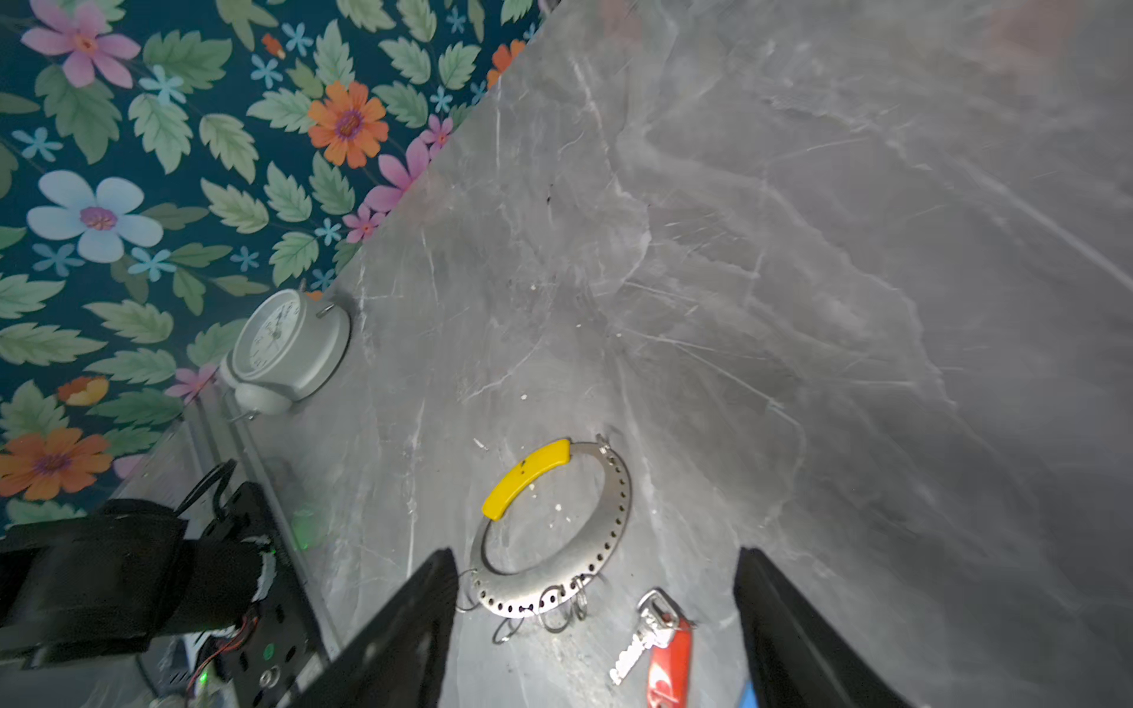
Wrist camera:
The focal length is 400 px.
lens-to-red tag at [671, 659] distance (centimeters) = 22.3
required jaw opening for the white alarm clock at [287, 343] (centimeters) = 11.7
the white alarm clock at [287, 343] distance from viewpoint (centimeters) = 40.9
